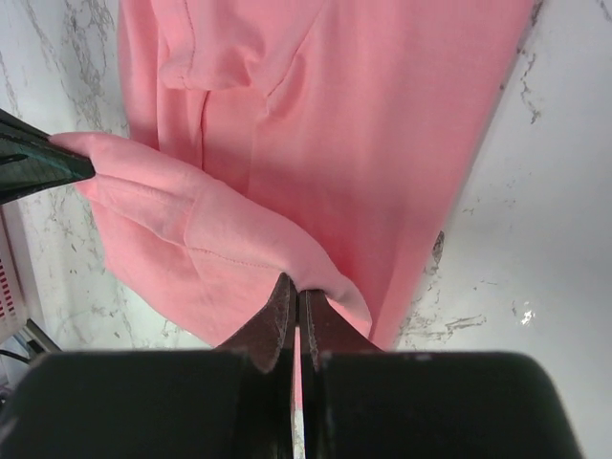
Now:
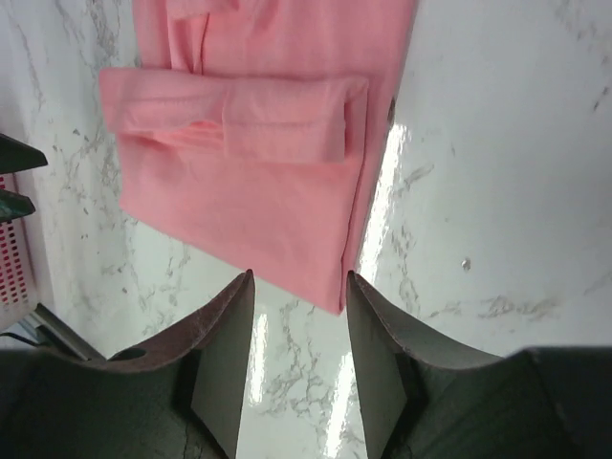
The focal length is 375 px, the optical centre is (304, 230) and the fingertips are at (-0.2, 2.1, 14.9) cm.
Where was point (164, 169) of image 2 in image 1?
[153, 247]
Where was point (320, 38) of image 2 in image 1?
[353, 144]
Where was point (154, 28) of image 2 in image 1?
[142, 86]
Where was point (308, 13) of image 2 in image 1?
[339, 113]
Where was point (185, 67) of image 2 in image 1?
[179, 141]
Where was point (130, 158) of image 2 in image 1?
[110, 227]
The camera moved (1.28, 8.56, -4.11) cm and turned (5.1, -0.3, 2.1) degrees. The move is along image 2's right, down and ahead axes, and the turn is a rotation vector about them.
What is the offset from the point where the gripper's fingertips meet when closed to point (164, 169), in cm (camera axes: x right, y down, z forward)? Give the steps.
Match in image 1: (153, 247)
Lens distortion: small
Corrected for the turn = (153, 247) rotated by (-5.1, 0.3, -2.1) degrees = (155, 286)
Parallax in y = 286 - 169 = 117 px
Pixels from centre = 286 - 230 = 56 px
Depth = (focal length * move down - pixels from centre * move ahead) / parallax = (375 * 8.56 - 56 * (-4.11)) / 117 = (3210 - (-230.16)) / 117 = 3440.16 / 117 = 29.4 cm
Right of the camera = (x - centre x) * depth / focal length = (164 - 304) * 29.4 / 375 = -11.0 cm
Down from the camera = (y - centre y) * depth / focal length = (169 - 230) * 29.4 / 375 = -4.8 cm
Offset = (right, down, depth) - fingertips = (-11.0, -4.8, 29.4) - (-0.2, 2.1, 14.9) = (-10.8, -6.9, 14.5) cm
Between the fingers? no
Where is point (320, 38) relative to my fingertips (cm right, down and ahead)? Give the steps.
Match in image 1: (353, 144)
Lens distortion: small
Corrected for the turn = (353, 144) rotated by (-5.1, 0.3, -2.1) degrees = (352, 177)
Parallax in y = 177 - 38 = 139 px
Pixels from centre = 177 - 230 = -53 px
Depth = (focal length * move down - pixels from centre * move ahead) / parallax = (375 * 8.56 - (-53) * (-4.11)) / 139 = (3210 - 217.83) / 139 = 2992.17 / 139 = 21.5 cm
Right of the camera = (x - centre x) * depth / focal length = (320 - 304) * 21.5 / 375 = 0.9 cm
Down from the camera = (y - centre y) * depth / focal length = (38 - 230) * 21.5 / 375 = -11.0 cm
Offset = (right, down, depth) - fingertips = (0.9, -11.0, 21.5) - (-0.2, 2.1, 14.9) = (1.1, -13.1, 6.6) cm
Between the fingers? no
